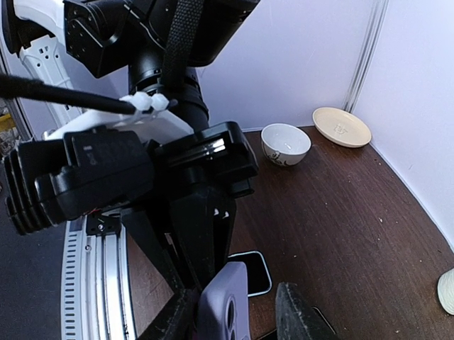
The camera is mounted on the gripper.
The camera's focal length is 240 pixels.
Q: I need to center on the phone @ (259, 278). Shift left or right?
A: right
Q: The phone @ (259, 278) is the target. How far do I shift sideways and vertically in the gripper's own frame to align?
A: 4.4 centimeters right, 21.8 centimeters down
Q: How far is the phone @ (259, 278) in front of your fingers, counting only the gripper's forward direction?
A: 19.5 centimeters
